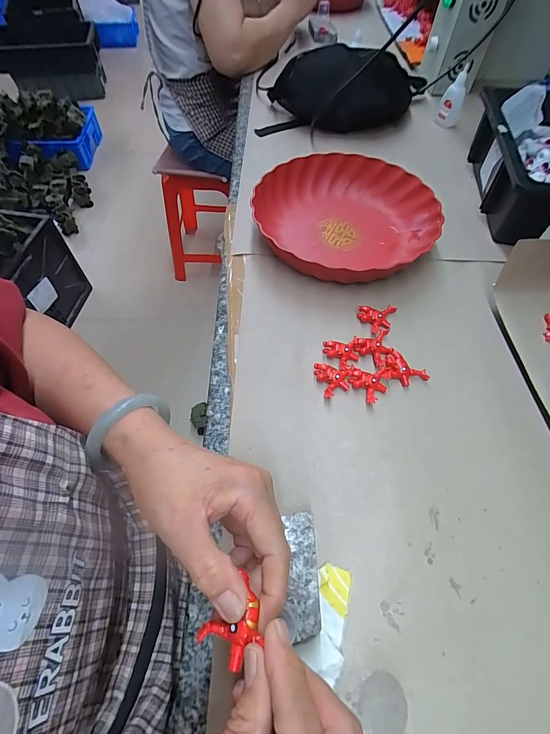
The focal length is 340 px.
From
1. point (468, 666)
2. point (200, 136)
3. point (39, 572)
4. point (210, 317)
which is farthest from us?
point (210, 317)

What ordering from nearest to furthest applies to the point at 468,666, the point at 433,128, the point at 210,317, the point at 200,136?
the point at 468,666, the point at 433,128, the point at 200,136, the point at 210,317

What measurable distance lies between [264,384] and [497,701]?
0.30m

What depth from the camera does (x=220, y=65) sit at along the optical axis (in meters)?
0.90

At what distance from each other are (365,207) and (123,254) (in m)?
1.54

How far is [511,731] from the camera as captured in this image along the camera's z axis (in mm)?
229

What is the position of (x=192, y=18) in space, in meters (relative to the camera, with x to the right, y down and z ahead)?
(-0.198, -0.839, 0.818)

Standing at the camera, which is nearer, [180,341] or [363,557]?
[363,557]

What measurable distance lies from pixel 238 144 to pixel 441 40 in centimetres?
51.1

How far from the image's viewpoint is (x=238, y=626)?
176 mm

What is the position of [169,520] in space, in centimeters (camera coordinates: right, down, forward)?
(-5.8, 8.4, 18.6)

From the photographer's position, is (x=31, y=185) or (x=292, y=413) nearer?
(x=292, y=413)

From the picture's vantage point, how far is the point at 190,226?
1666 mm

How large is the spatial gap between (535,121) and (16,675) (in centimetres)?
89.5

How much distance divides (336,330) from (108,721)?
0.40 m

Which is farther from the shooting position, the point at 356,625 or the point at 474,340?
the point at 474,340

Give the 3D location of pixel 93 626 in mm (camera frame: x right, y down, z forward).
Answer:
(-117, 168, 219)

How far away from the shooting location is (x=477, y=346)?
0.40m

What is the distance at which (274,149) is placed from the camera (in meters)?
0.69

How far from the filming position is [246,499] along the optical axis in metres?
0.20

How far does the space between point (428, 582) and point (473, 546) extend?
2.01 inches

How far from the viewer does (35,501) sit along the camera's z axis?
0.645ft

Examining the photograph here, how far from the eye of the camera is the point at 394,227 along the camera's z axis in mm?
507
